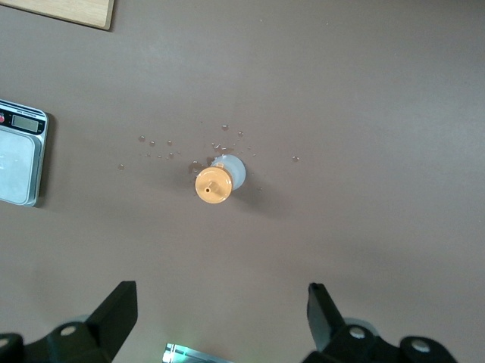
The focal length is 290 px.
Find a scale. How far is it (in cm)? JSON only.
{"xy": [23, 122], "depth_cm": 58.1}
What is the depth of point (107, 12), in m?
0.536
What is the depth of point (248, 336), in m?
0.629
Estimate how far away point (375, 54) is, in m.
0.518
